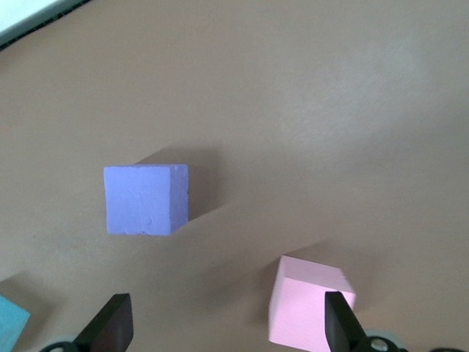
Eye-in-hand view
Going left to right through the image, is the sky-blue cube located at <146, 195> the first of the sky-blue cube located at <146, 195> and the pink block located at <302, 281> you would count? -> yes
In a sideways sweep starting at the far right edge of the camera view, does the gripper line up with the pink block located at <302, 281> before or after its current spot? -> before
